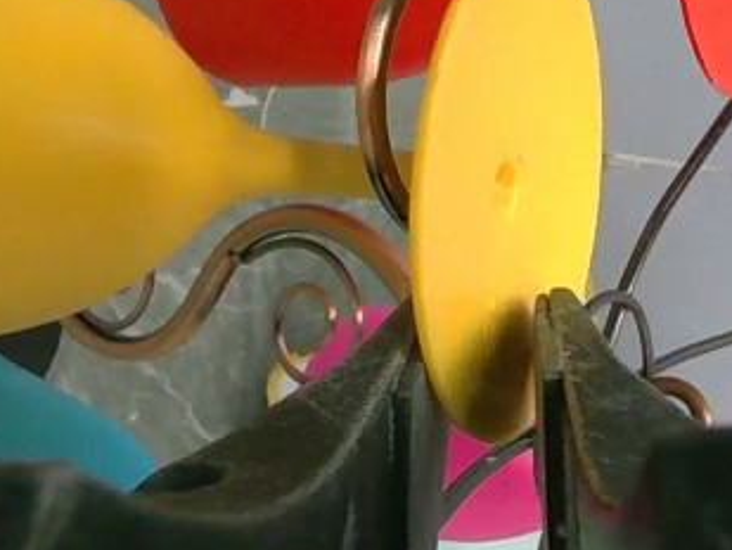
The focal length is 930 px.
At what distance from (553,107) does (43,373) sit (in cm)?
36.4

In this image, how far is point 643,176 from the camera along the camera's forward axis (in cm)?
68.1

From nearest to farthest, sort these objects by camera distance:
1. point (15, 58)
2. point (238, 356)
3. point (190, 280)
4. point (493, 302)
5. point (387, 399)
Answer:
point (387, 399), point (493, 302), point (15, 58), point (190, 280), point (238, 356)

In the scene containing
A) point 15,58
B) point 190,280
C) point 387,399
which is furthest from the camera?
point 190,280

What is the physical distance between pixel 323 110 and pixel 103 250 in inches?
16.63

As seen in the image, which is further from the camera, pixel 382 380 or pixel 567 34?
pixel 567 34

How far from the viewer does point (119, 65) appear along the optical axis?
0.544 feet

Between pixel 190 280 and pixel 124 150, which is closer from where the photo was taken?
pixel 124 150

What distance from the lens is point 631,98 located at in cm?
67.5

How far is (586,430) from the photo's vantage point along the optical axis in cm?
8.8

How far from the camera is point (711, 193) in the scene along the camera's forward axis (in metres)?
0.646

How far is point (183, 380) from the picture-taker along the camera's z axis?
546 millimetres

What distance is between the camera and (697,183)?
652mm

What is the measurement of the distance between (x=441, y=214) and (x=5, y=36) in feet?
0.283

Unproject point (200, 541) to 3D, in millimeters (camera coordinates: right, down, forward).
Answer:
(-8, 13, 48)

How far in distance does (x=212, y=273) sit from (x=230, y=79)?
6.1cm

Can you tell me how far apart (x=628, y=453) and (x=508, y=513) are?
24.4cm

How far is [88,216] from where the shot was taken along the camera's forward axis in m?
0.168

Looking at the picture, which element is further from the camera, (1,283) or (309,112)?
(309,112)

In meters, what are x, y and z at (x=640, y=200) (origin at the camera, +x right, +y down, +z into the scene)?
(0.208, -0.056, 0.686)

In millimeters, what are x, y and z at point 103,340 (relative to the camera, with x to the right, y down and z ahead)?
(-85, 20, 330)

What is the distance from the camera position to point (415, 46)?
0.834 ft
